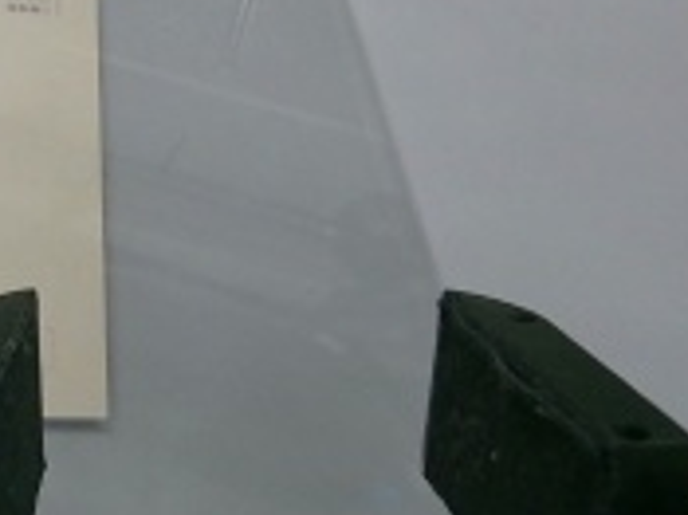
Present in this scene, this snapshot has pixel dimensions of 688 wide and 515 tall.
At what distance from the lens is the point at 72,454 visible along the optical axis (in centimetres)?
15.1

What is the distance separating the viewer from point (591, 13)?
0.287 metres

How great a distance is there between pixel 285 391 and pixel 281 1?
0.404 ft

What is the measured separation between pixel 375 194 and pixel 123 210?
62mm

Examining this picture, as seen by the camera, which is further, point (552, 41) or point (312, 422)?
point (552, 41)

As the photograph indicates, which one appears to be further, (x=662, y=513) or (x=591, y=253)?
(x=591, y=253)

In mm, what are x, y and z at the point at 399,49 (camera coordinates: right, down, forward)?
(14, -58, 249)

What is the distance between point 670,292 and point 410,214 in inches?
2.56

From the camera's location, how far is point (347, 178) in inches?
8.39

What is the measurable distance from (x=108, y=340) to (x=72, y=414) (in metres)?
0.018

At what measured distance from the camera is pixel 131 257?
0.590ft

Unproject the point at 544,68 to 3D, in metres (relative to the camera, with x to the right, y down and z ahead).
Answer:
(0.055, -0.053, 0.262)

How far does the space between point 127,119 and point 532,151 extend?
0.350 feet

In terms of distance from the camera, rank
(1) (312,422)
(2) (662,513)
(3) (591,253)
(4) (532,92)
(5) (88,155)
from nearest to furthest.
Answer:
1. (2) (662,513)
2. (1) (312,422)
3. (5) (88,155)
4. (3) (591,253)
5. (4) (532,92)

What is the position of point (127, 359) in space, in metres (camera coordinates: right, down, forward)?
(-0.043, 0.020, 0.166)

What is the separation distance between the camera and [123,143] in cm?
19.8

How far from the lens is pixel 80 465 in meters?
0.150

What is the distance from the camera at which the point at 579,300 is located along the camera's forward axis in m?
0.213

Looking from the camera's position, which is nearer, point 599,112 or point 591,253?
point 591,253

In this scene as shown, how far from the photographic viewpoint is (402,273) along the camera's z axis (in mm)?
201

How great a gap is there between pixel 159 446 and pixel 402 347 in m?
0.059

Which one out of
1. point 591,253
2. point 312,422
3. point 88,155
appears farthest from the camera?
point 591,253

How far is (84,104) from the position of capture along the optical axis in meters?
0.201
